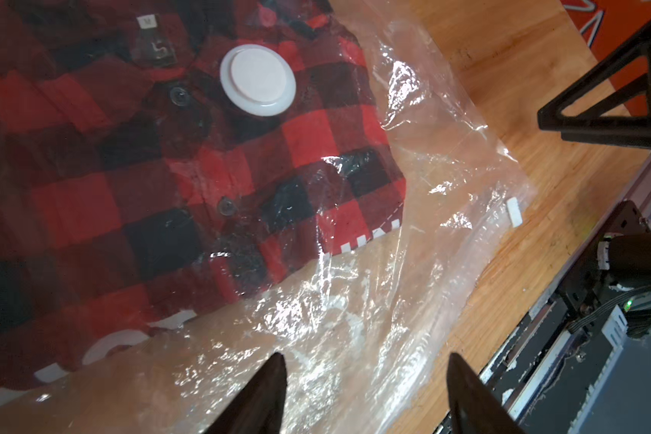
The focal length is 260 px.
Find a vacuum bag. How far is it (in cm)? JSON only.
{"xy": [350, 285], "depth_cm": 23.5}
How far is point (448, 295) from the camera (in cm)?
26.4
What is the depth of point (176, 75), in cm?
17.6
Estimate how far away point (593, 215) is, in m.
0.352
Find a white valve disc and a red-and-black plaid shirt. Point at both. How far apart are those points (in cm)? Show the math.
White valve disc: at (258, 81), depth ≈ 18.3 cm
Red-and-black plaid shirt: at (113, 178), depth ≈ 15.9 cm
Gap in the image plane ≈ 10.6 cm
Depth gap = 18.3 - 15.9 = 2.4 cm
Straight-line distance = sqrt(gap in the image plane^2 + depth gap^2) = sqrt(10.6^2 + 2.4^2) = 10.9 cm
